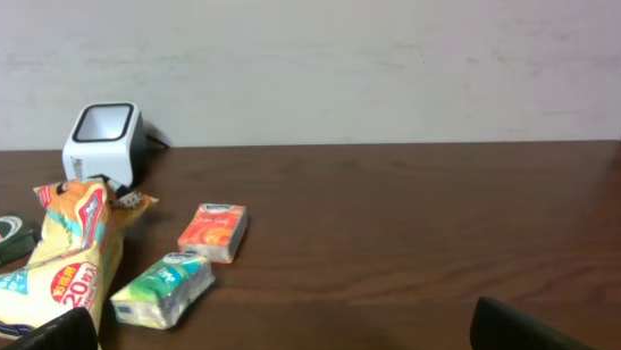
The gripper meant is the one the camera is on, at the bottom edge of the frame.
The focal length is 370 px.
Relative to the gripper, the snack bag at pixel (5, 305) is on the left.
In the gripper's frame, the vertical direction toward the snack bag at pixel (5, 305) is down.
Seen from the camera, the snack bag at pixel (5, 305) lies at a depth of 25.9 centimeters.
